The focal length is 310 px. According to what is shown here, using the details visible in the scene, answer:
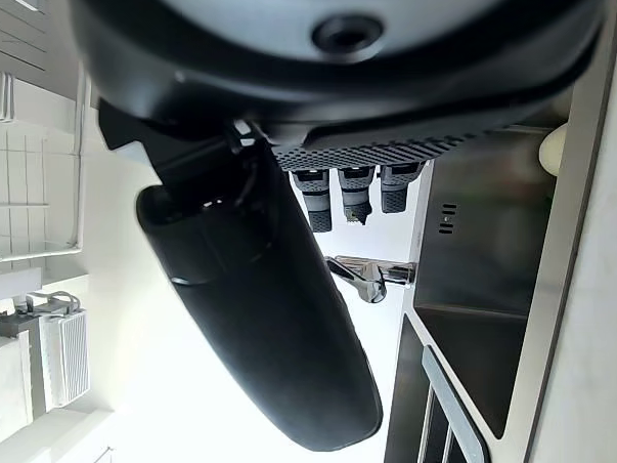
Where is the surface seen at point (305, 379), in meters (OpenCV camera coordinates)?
(-0.001, 0.039, 0.079)

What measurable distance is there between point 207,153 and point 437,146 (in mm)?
55

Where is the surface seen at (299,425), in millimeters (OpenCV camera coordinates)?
(-3, 54, 85)

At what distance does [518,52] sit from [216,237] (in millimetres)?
61

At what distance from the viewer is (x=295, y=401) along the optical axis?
82mm

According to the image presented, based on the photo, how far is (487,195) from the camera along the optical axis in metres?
0.445

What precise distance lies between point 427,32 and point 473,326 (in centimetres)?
43.7

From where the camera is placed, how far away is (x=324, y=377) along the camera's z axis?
8.1cm

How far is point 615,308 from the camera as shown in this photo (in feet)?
0.449

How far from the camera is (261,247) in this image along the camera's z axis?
0.065 metres

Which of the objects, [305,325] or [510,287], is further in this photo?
[510,287]

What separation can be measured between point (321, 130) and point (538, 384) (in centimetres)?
21.5

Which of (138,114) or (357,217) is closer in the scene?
(138,114)

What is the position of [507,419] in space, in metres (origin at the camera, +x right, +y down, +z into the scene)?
(0.147, 0.139, 0.222)

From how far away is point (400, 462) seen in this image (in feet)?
1.798

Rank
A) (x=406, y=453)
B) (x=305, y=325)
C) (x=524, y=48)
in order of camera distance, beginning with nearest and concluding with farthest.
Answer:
(x=524, y=48)
(x=305, y=325)
(x=406, y=453)

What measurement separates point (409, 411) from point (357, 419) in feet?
1.795

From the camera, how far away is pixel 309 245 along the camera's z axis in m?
0.072

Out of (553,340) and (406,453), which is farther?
(406,453)

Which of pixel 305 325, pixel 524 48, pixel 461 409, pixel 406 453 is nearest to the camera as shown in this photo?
pixel 524 48

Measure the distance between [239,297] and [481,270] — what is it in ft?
1.550

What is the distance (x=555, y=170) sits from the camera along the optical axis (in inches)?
15.52

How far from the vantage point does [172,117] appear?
0.057 m
